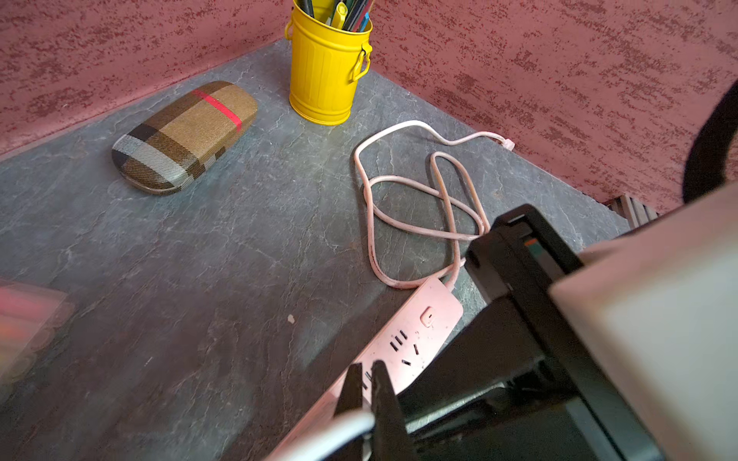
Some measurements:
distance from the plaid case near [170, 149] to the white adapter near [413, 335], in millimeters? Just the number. 269
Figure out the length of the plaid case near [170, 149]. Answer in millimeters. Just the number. 154
